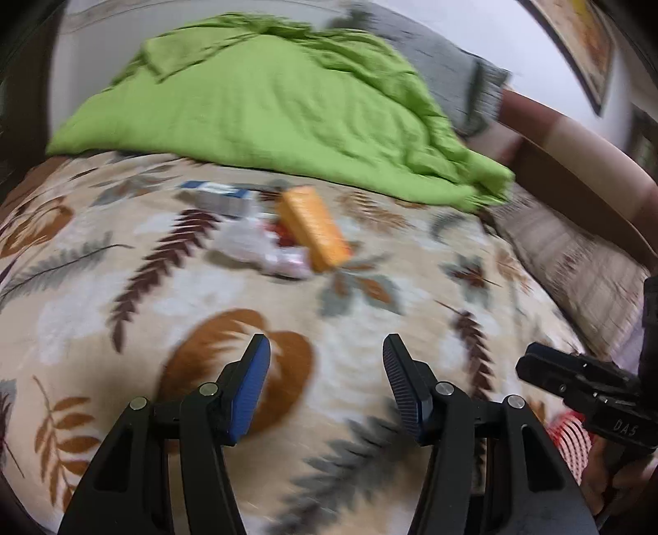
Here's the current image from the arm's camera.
Looking at the point at (243,266) and the point at (440,124), the camera sits closer to the point at (243,266).
Comparing how far the point at (255,115) and the point at (463,124) are from the camera, the farther is the point at (463,124).
The point at (246,315) appears at a camera distance of 22.5 centimetres.
Taking depth into account, the point at (243,266) and the point at (494,267) are 48.0 centimetres apart.
Along the camera's viewing axis, the point at (494,267) is 45.0 centimetres out.
The point at (253,104) has a depth from the camera of 42.5 centimetres.
